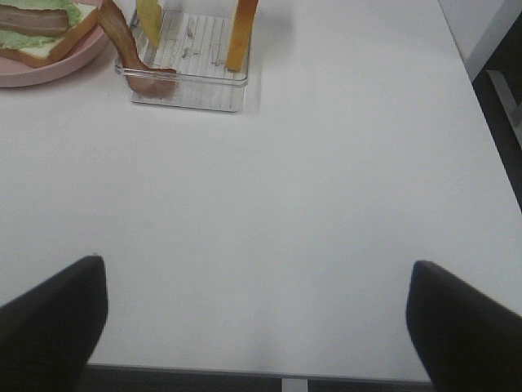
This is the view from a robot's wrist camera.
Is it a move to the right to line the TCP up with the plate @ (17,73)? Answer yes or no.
No
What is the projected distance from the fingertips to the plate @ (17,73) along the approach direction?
324 millimeters
